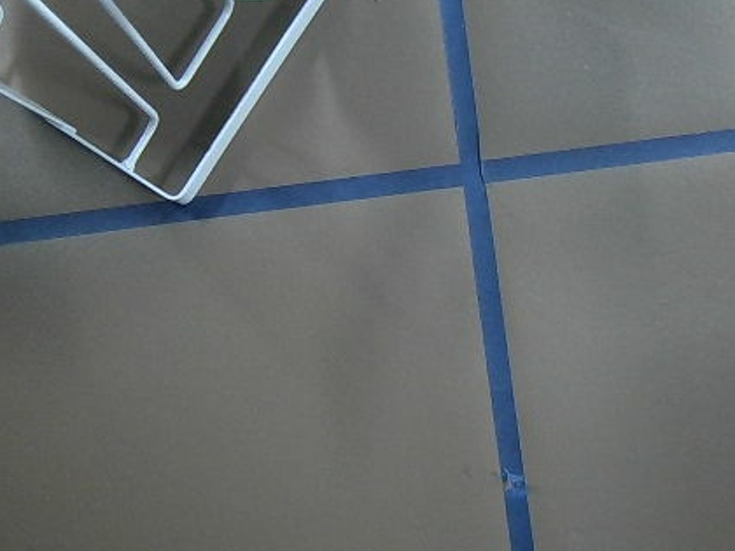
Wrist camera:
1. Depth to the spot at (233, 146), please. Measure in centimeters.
35.4 centimeters
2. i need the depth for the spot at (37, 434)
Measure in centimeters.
35.1 centimeters
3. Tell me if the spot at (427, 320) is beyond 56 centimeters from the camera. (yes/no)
no
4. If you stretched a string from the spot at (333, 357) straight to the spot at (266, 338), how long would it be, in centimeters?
2.9 centimeters
